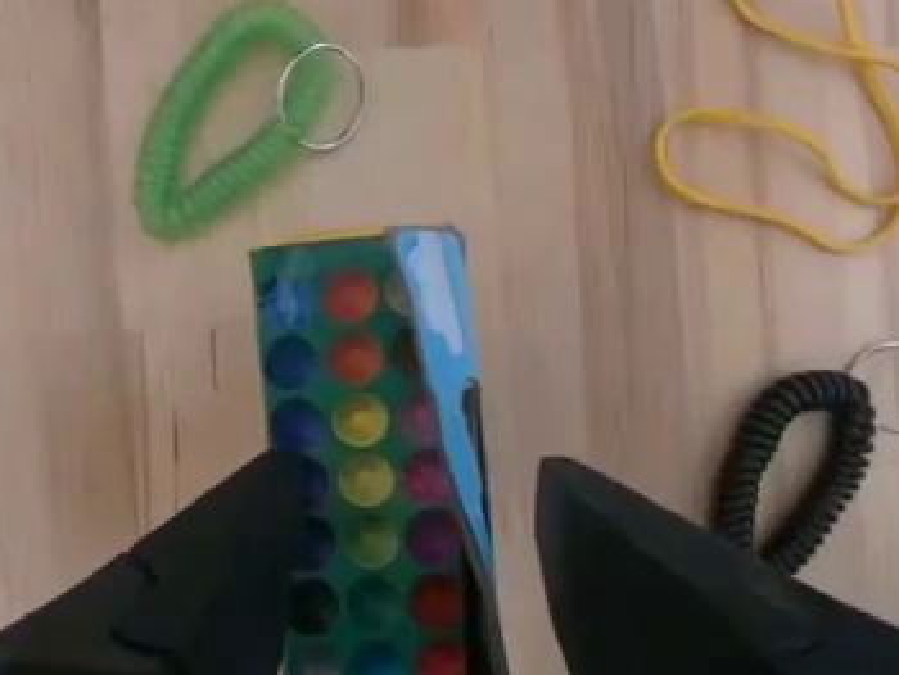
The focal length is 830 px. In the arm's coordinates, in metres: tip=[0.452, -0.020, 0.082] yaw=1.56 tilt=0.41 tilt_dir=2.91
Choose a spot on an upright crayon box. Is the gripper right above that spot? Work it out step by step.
Upright crayon box: pixel (309, 432)
Going straight down, the gripper lands at: (435, 487)
Error right in the image ~ -0.017 m
Error up in the image ~ 0.008 m
Image right, in the arm's axes = (cos(yaw), sin(yaw)) = (cos(1.56), sin(1.56)) = (0.011, 1.000)
Image up, in the arm's axes = (-sin(yaw), cos(yaw)) = (-1.000, 0.011)
Move = error right * image right + error up * image up = -0.017 * (0.011, 1.000) + 0.008 * (-1.000, 0.011) = (-0.008, -0.017) m
Goal = tip + move = (0.452, -0.020) + (-0.008, -0.017) = (0.444, -0.037) m
Distance to move = sqrt((-0.008)**2 + (-0.017)**2) = 0.019 m
Lined up (within 0.02 m)? 0.019 < 0.02, so yes
